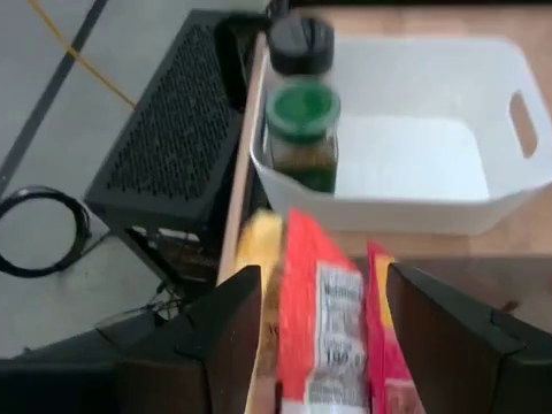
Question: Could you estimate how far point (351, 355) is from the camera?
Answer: ~0.14 m

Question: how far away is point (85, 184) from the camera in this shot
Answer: ~1.40 m

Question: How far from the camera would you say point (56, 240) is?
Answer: ~1.27 m

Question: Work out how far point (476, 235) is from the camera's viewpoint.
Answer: ~0.28 m

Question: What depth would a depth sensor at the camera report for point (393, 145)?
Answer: ~0.33 m

